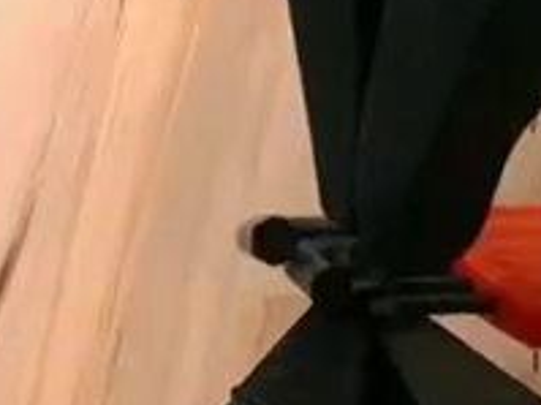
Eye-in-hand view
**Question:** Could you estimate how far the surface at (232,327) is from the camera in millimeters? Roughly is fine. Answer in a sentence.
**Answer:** The range from the camera to the surface at (232,327) is 189 mm.

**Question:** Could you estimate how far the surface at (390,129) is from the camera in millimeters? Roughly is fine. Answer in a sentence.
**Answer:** The range from the camera to the surface at (390,129) is 90 mm.

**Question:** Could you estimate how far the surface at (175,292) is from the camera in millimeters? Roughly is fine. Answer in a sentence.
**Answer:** The range from the camera to the surface at (175,292) is 196 mm.

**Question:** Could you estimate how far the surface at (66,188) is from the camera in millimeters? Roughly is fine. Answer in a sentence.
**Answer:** The range from the camera to the surface at (66,188) is 212 mm.

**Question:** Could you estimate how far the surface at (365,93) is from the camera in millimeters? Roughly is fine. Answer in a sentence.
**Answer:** The range from the camera to the surface at (365,93) is 92 mm.

